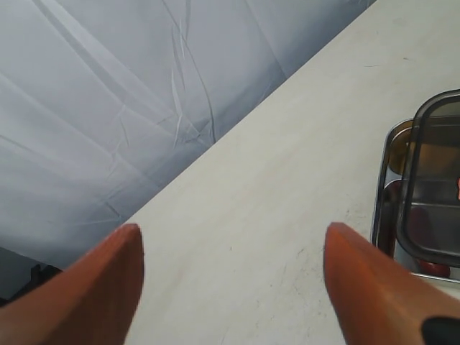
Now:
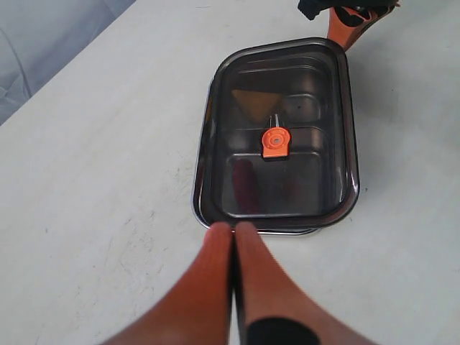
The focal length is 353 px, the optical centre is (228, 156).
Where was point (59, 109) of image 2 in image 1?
[240, 150]
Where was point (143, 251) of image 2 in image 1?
[315, 279]
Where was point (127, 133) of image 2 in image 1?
[299, 174]
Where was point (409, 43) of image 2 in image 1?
out of view
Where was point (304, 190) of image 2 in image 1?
out of view
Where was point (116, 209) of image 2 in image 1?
[290, 239]
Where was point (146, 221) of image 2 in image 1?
[318, 253]
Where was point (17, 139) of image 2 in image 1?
[207, 172]
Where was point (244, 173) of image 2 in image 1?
[419, 221]
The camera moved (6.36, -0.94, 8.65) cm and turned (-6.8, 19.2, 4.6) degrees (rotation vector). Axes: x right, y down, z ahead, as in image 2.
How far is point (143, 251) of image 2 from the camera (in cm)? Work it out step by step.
In image 1: (315, 279)
Lens distortion: small
With the camera's turn undone = (315, 279) rotated by (6.8, -19.2, -4.6) degrees = (201, 228)
Parallax in x = 201 - 143 = 58 px
Pixels from centre = 201 - 228 = -27 px
Depth = (focal length * move right - pixels from centre * move ahead) / parallax = (353 * 6.36 - (-27) * 8.65) / 58 = (2245.08 - (-233.55)) / 58 = 2478.63 / 58 = 42.7 cm
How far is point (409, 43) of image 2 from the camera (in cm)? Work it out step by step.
In image 1: out of view, so can't triangulate
Depth by eye: about 47.1 cm
